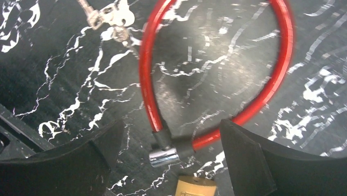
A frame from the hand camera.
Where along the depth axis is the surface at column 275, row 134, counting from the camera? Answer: 23.7 cm.
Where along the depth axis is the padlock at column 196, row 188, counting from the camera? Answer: 25.6 cm.
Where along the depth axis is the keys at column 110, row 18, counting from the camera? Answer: 20.1 cm.
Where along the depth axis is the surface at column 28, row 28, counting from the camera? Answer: 20.9 cm.
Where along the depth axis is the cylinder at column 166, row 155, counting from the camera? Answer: 23.3 cm.
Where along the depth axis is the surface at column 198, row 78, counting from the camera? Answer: 21.8 cm.
